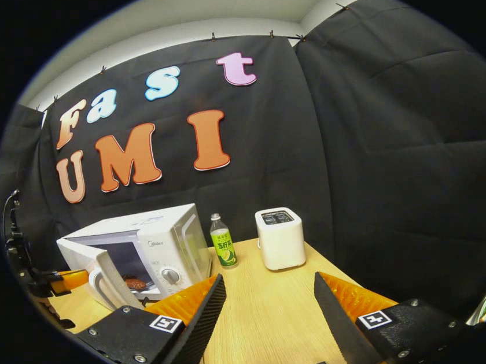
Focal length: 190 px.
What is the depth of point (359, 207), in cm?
79.6
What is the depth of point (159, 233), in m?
0.31
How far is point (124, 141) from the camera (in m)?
0.71
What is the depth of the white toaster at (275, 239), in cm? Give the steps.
True size ≈ 12.4 cm
Edge pixels: (259, 242), (303, 235)
Size in pixels = √((303 - 259)² + (242 - 235)²) = 45 px
Depth = focal length · true size / size in pixels = 190 · 12.4 / 45 = 52.4 cm
